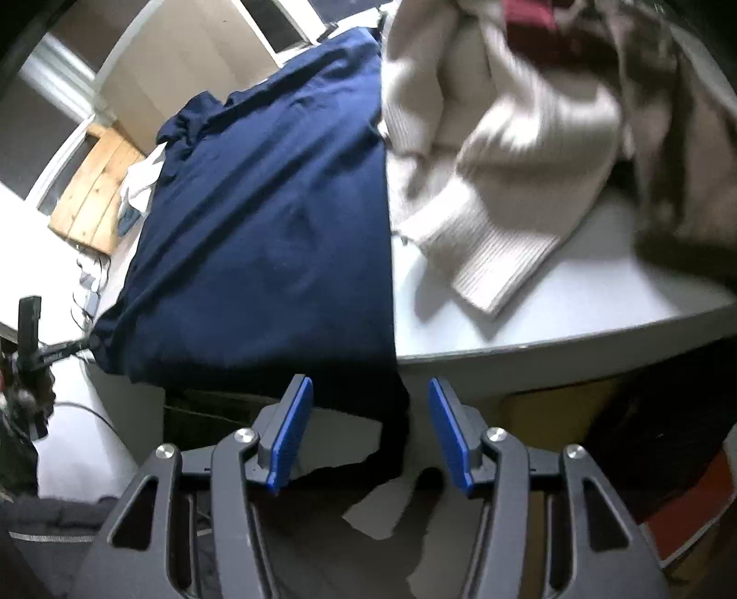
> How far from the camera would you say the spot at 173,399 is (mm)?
It's about 726 mm away.
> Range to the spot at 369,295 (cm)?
15.3 cm from the camera.
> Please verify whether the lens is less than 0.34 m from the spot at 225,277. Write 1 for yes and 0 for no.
1
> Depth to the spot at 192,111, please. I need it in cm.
Around 39.5 cm.
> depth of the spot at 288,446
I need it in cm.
It's 8.1 cm away.
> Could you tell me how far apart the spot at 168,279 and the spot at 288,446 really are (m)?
It's about 0.243 m.
